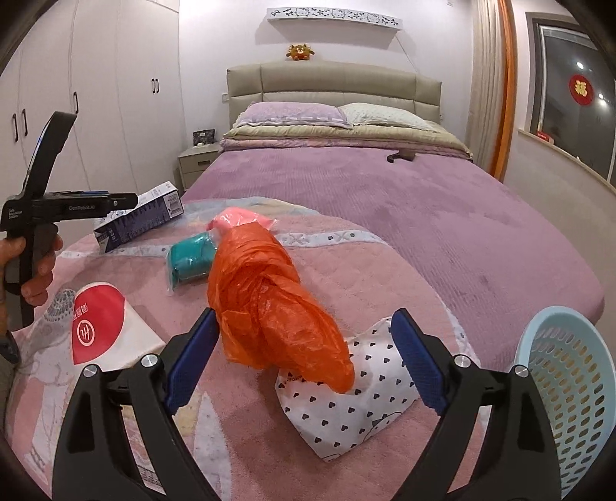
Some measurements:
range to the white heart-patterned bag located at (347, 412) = 10.3 cm
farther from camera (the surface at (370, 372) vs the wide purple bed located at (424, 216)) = the wide purple bed located at (424, 216)
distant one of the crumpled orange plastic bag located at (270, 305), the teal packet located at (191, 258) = the teal packet
